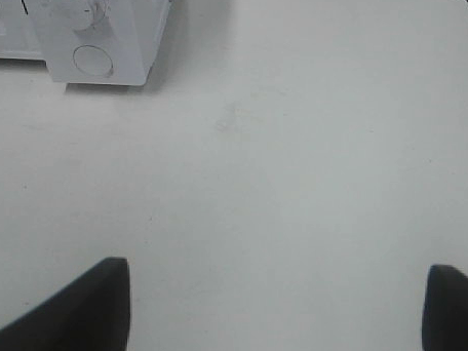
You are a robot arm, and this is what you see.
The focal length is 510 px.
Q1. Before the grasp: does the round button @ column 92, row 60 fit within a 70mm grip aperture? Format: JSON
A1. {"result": true}

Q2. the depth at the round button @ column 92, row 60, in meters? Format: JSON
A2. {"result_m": 0.497}

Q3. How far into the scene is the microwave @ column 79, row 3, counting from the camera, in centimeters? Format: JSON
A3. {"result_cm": 43.6}

